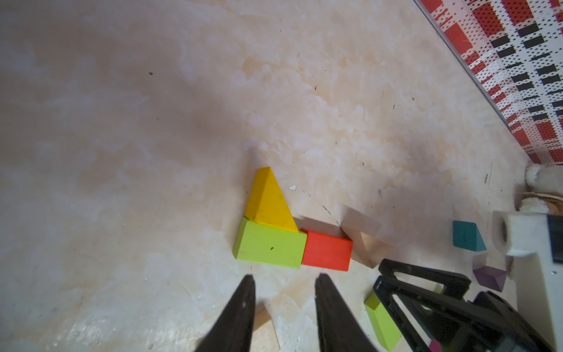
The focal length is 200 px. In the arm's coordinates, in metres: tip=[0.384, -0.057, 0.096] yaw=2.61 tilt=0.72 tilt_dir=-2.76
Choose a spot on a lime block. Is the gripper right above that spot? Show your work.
Lime block: at (270, 248)
Where the gripper would land: (243, 250)
Offset right in the picture ≈ 0.023 m
Offset up in the picture ≈ -0.002 m
Picture right, in the arm's axes = (cos(yaw), sin(yaw)) = (cos(2.61), sin(2.61)) = (-0.862, 0.507)
Picture up, in the arm's axes = (-sin(yaw), cos(yaw)) = (-0.507, -0.862)
Move = offset right × picture right + offset up × picture up = 0.023 × (-0.862, 0.507) + (-0.002) × (-0.507, -0.862) = (-0.019, 0.013) m
New position = tip + move = (0.384, -0.057) + (-0.019, 0.013) = (0.365, -0.044) m
Distance to move = √((-0.019)² + 0.013²) = 0.023 m
Lined up (within 0.02 m)? 0.023 ≥ 0.02, so no
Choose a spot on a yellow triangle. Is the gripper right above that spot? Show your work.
Yellow triangle: at (270, 201)
Where the gripper would land: (243, 250)
Offset right in the picture ≈ 0.016 m
Offset up in the picture ≈ 0.036 m
Picture right, in the arm's axes = (cos(yaw), sin(yaw)) = (cos(2.61), sin(2.61)) = (-0.862, 0.507)
Picture up, in the arm's axes = (-sin(yaw), cos(yaw)) = (-0.507, -0.862)
Move = offset right × picture right + offset up × picture up = 0.016 × (-0.862, 0.507) + 0.036 × (-0.507, -0.862) = (-0.032, -0.023) m
New position = tip + move = (0.384, -0.057) + (-0.032, -0.023) = (0.352, -0.080) m
Distance to move = √((-0.032)² + (-0.023)²) = 0.039 m
Lined up (within 0.02 m)? 0.039 ≥ 0.02, so no
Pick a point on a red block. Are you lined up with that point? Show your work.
Red block: at (327, 251)
Where the gripper would land: (243, 250)
Offset right in the picture ≈ 0.083 m
Offset up in the picture ≈ -0.011 m
Picture right, in the arm's axes = (cos(yaw), sin(yaw)) = (cos(2.61), sin(2.61)) = (-0.862, 0.507)
Picture up, in the arm's axes = (-sin(yaw), cos(yaw)) = (-0.507, -0.862)
Move = offset right × picture right + offset up × picture up = 0.083 × (-0.862, 0.507) + (-0.011) × (-0.507, -0.862) = (-0.066, 0.052) m
New position = tip + move = (0.384, -0.057) + (-0.066, 0.052) = (0.318, -0.005) m
Distance to move = √((-0.066)² + 0.052²) = 0.084 m
Lined up (within 0.02 m)? 0.084 ≥ 0.02, so no
